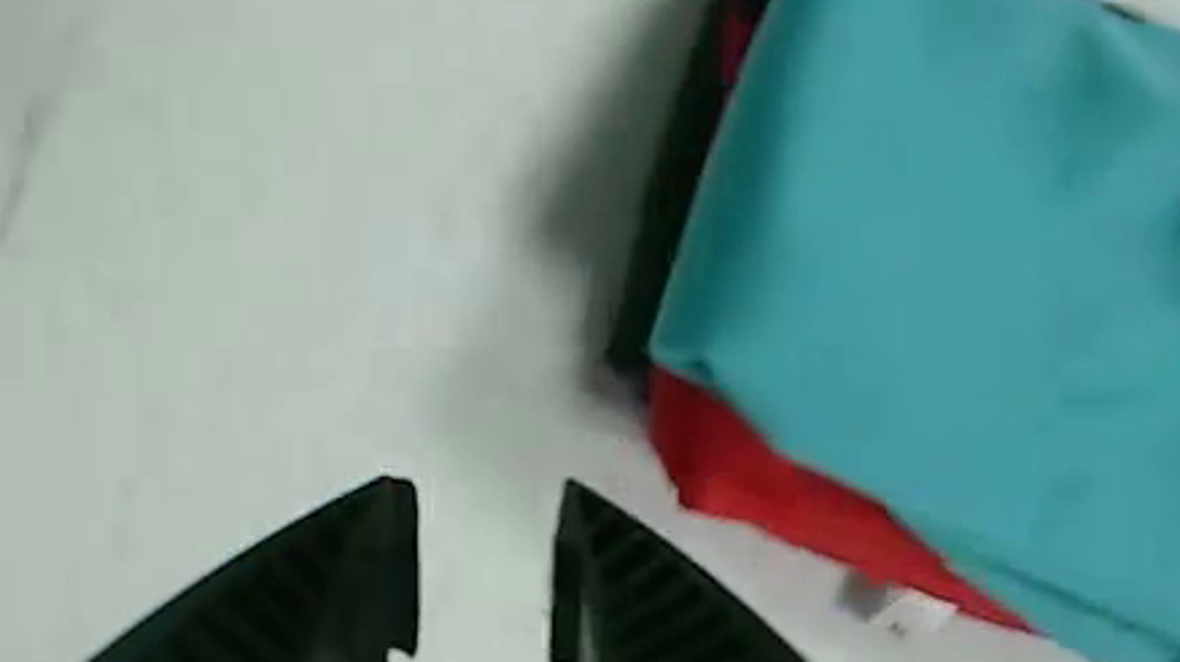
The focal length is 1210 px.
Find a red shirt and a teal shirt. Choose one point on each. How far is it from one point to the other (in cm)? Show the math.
Red shirt: at (779, 472), depth ≈ 26.7 cm
Teal shirt: at (992, 270), depth ≈ 26.1 cm
Gap across the image ≈ 6.2 cm
Depth gap = 26.7 - 26.1 = 0.6 cm
Total distance = sqrt(gap across the image^2 + depth gap^2) = sqrt(6.2^2 + 0.6^2) = 6.2 cm
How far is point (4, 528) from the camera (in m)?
0.283
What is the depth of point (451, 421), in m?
0.299
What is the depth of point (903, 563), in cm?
28.2
